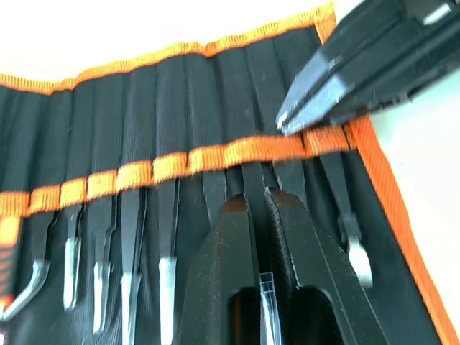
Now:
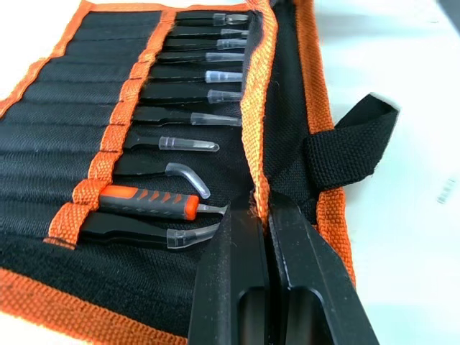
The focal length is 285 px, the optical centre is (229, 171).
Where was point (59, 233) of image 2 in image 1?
out of view
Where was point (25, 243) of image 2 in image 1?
out of view
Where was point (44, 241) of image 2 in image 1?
out of view
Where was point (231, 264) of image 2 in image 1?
on the gripper
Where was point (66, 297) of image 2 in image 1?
out of view
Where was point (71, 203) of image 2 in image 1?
out of view
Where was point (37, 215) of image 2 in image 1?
out of view
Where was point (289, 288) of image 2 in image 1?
on the gripper
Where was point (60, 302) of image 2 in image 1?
out of view
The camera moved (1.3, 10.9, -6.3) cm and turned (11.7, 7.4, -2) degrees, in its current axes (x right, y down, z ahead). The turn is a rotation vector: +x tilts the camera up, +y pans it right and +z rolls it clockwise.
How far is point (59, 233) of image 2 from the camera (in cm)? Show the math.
Match in image 1: out of view, so can't triangulate
Depth by eye ≈ 9.4 cm
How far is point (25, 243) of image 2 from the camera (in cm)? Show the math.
Match in image 1: out of view, so can't triangulate
Depth by eye ≈ 8.9 cm
